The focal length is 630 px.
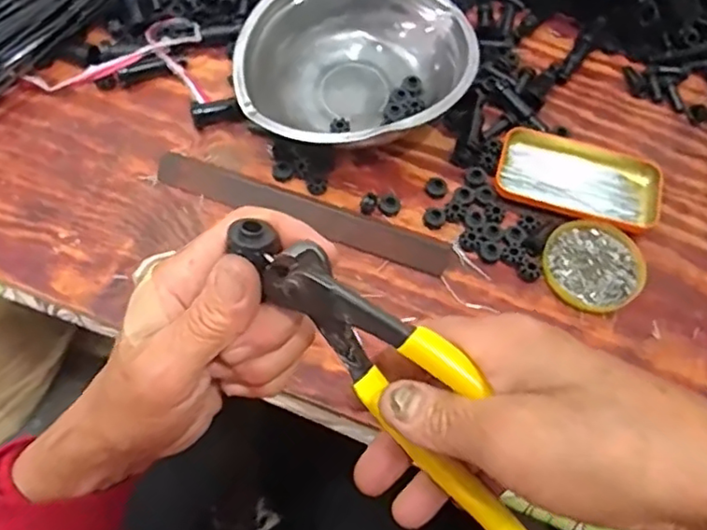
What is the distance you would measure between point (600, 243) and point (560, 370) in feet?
1.259

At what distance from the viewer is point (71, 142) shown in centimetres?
59.2

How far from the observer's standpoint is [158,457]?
0.298m

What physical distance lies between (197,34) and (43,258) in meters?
0.279

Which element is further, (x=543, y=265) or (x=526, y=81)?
(x=526, y=81)

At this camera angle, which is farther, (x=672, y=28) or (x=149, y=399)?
(x=672, y=28)

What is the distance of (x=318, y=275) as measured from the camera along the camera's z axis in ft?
0.795

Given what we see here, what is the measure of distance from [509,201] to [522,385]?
0.381 m

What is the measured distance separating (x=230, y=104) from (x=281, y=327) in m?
0.392

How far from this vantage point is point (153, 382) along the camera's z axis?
24.5 cm

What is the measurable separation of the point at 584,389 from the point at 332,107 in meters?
0.468

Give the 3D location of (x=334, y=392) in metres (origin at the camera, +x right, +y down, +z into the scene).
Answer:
(-0.014, 0.095, 0.472)

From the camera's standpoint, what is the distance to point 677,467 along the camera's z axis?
177 mm

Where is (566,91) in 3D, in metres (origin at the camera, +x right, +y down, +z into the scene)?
(0.221, -0.180, 0.652)

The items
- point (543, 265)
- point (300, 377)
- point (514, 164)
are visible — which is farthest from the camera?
point (514, 164)

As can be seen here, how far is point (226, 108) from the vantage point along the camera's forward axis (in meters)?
0.604

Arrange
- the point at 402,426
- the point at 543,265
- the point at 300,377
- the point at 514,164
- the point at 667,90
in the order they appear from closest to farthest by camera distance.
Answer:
the point at 402,426 → the point at 300,377 → the point at 543,265 → the point at 514,164 → the point at 667,90

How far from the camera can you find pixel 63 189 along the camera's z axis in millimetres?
563

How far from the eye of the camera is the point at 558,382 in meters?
0.201

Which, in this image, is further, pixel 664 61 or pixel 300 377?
pixel 664 61

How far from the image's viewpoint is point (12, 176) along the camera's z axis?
570mm

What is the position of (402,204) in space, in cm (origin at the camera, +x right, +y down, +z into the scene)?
(4.4, -5.5, 57.5)

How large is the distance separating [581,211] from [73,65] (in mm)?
511
